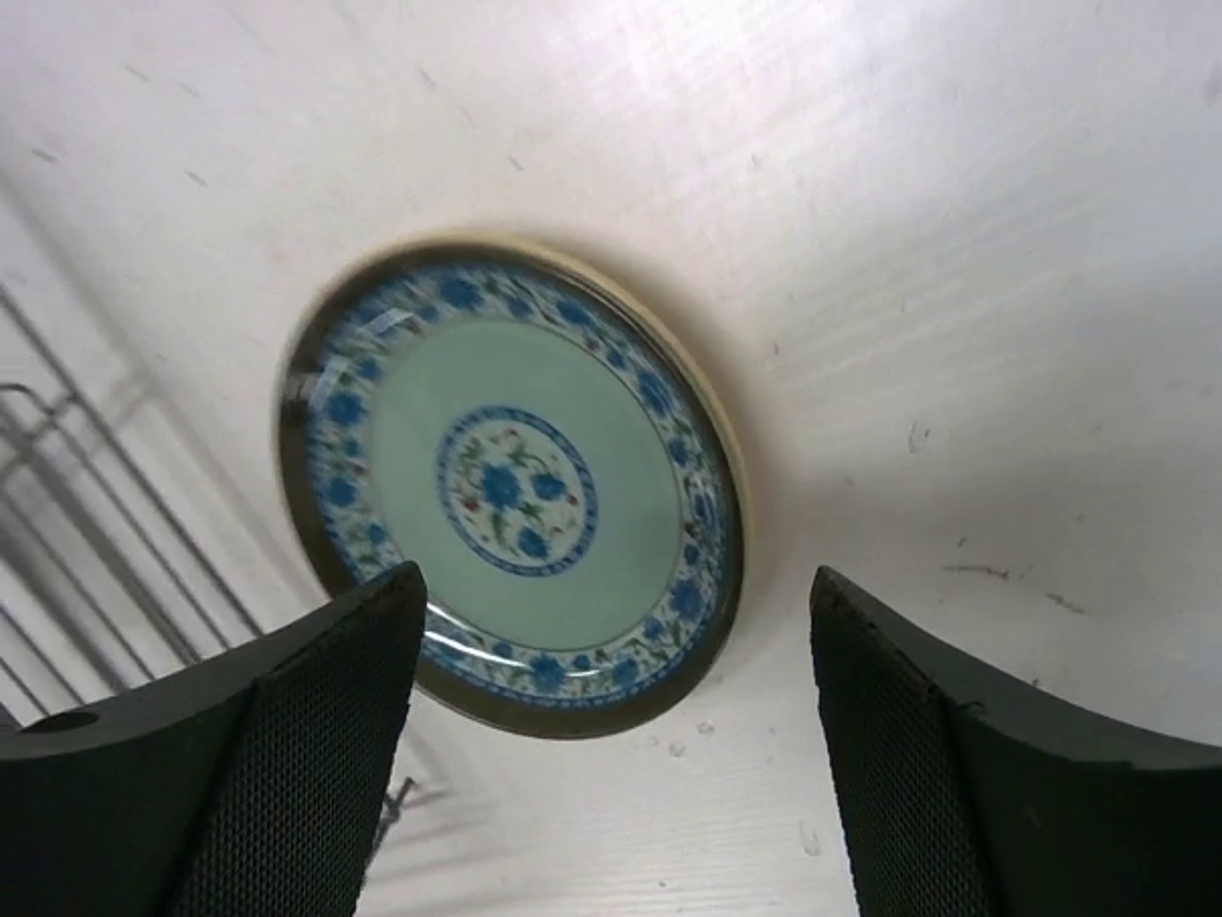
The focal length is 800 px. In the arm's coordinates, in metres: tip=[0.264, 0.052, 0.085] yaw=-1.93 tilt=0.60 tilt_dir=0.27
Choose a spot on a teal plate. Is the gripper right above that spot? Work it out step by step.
Teal plate: at (496, 426)
Spot straight below the gripper: (711, 475)
Error right in the image ~ -0.066 m
Error up in the image ~ 0.003 m
Image right, in the arm's axes = (cos(yaw), sin(yaw)) = (cos(-1.93), sin(-1.93)) = (-0.352, -0.936)
Image up, in the arm's axes = (-sin(yaw), cos(yaw)) = (0.936, -0.352)
Move = error right * image right + error up * image up = -0.066 * (-0.352, -0.936) + 0.003 * (0.936, -0.352) = (0.026, 0.061) m
Goal = tip + move = (0.264, 0.052) + (0.026, 0.061) = (0.290, 0.113) m
Distance to move = sqrt(0.026**2 + 0.061**2) = 0.066 m
Lined up (within 0.02 m)? 0.066 >= 0.02, so no
